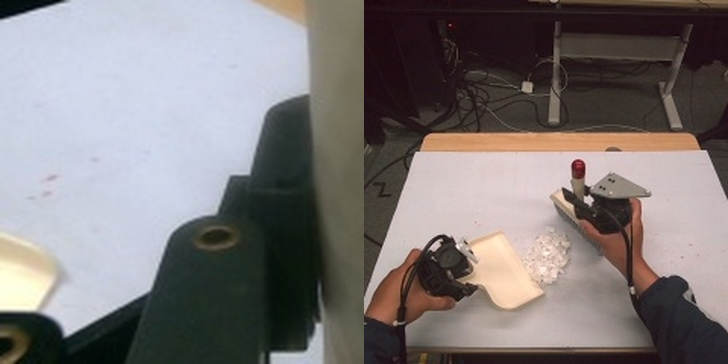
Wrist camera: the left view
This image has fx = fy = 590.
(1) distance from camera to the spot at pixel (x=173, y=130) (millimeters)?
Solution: 355 mm.
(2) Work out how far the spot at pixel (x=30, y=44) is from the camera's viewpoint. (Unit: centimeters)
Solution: 44.4 cm.
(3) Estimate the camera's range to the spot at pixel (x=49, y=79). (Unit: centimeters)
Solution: 40.7 cm.
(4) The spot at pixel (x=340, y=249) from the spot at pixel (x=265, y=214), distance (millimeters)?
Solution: 11 mm.
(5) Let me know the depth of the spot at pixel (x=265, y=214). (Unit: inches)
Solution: 3.1 in.
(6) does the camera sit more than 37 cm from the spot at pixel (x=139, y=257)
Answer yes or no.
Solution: No.
